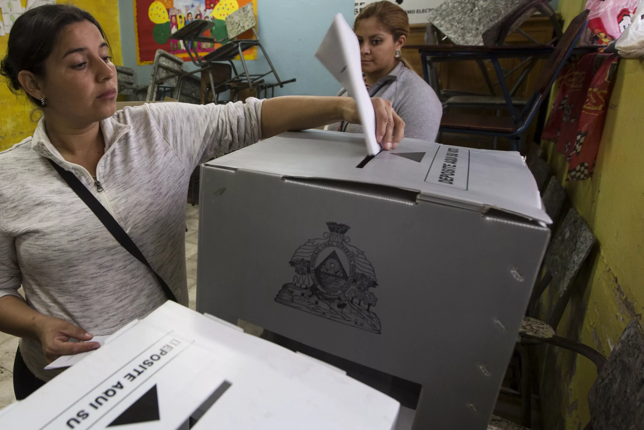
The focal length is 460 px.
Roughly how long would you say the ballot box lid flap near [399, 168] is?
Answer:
Approx. 425 millimeters.
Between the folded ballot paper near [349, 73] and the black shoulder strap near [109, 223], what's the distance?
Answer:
Approx. 494 millimeters.
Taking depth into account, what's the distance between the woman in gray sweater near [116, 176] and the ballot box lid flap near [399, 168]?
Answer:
Approx. 526 millimeters.
